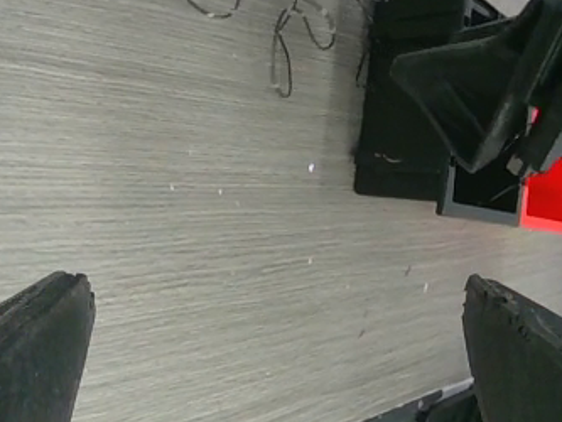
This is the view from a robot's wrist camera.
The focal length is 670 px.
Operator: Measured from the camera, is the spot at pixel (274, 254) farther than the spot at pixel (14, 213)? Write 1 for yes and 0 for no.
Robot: 1
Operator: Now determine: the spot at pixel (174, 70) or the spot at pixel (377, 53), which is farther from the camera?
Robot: The spot at pixel (377, 53).
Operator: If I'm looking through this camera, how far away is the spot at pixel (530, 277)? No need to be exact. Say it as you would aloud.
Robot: Twenty-nine inches.
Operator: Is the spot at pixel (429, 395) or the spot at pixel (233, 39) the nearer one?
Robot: The spot at pixel (233, 39).
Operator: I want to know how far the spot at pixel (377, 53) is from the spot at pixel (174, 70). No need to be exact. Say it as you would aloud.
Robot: Seven inches.
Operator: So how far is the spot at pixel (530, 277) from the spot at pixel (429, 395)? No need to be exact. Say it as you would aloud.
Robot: Nine inches.
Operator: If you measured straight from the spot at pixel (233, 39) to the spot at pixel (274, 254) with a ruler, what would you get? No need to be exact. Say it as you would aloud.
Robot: Five inches.
